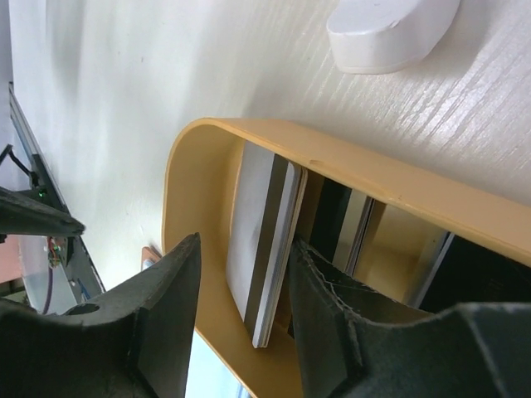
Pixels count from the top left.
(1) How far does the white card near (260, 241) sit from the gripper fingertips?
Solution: ~8 millimetres.
